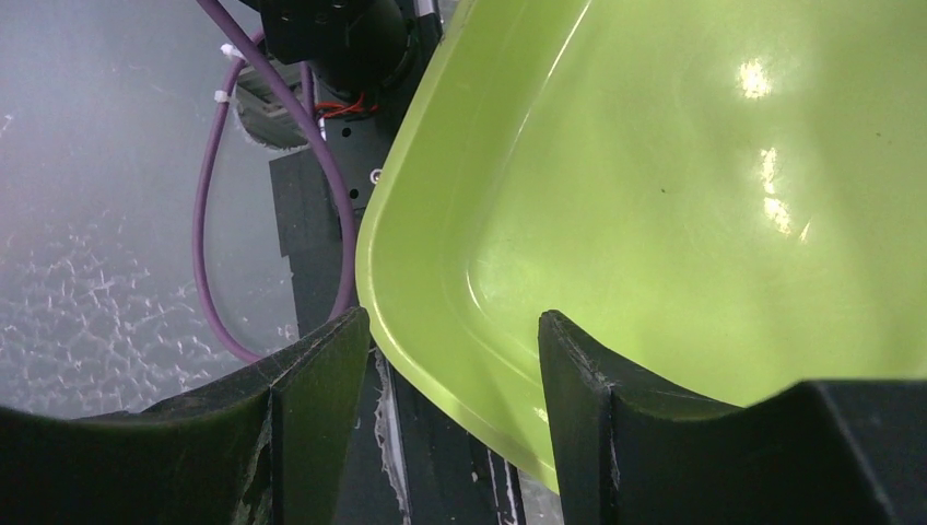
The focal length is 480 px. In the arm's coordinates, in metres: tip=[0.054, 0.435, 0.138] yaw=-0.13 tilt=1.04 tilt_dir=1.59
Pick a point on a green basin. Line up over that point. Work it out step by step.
Green basin: at (655, 177)
Where the gripper would land: (519, 324)
Gap right in the image ≈ 0.076 m
Gap up in the image ≈ 0.079 m
Image right, in the arm's axes = (cos(yaw), sin(yaw)) = (cos(-0.13), sin(-0.13)) = (0.992, -0.130)
Image up, in the arm's axes = (-sin(yaw), cos(yaw)) = (0.130, 0.992)
Move = gap right × image right + gap up × image up = 0.076 × (0.992, -0.130) + 0.079 × (0.130, 0.992) = (0.086, 0.068) m
Goal = tip + move = (0.054, 0.435) + (0.086, 0.068) = (0.140, 0.503) m
Distance to move = √(0.086² + 0.068²) = 0.110 m
Lined up already (within 0.02 m)? 0.110 ≥ 0.02, so no
